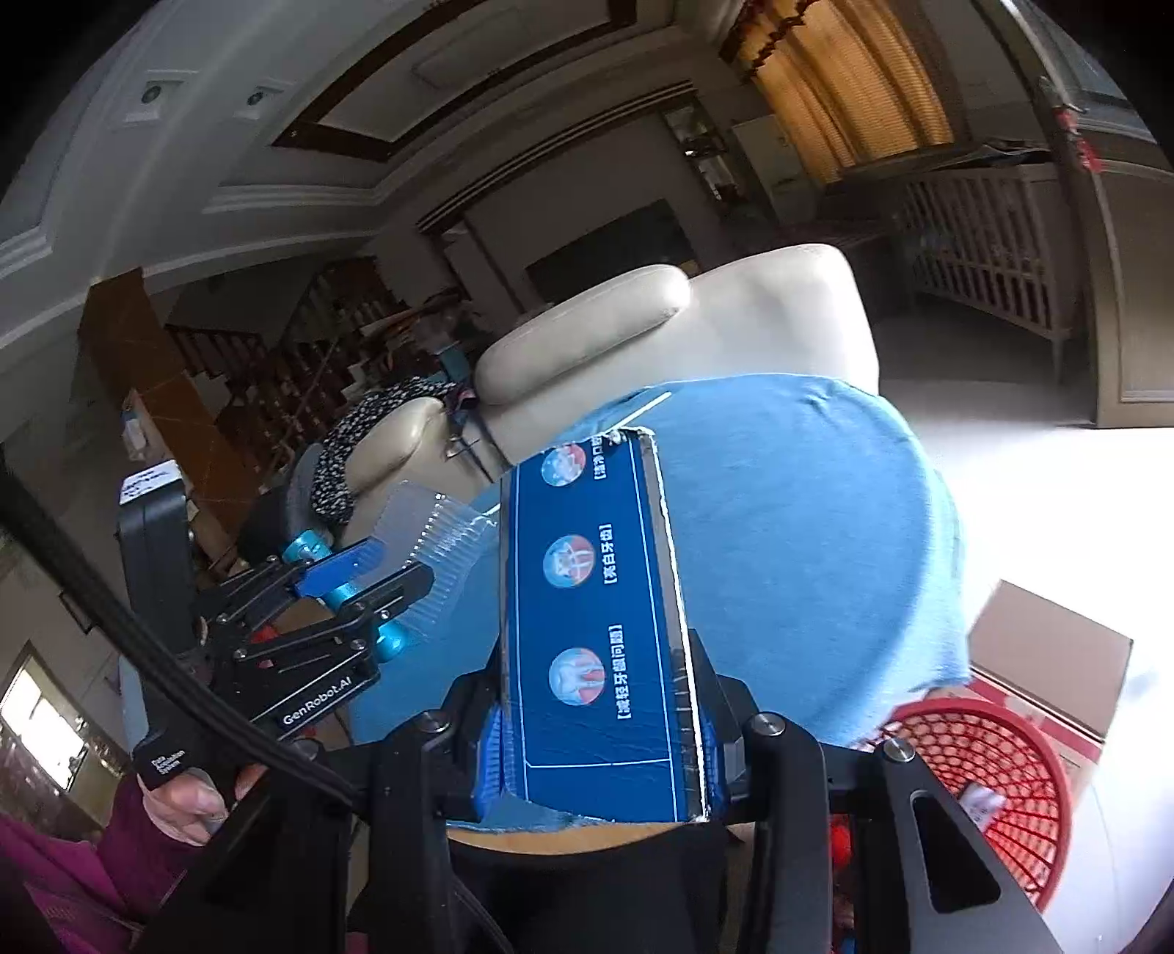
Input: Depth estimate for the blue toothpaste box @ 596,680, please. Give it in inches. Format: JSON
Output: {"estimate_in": 3.6}
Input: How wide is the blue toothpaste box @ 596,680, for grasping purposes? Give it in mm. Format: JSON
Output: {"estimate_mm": 41}
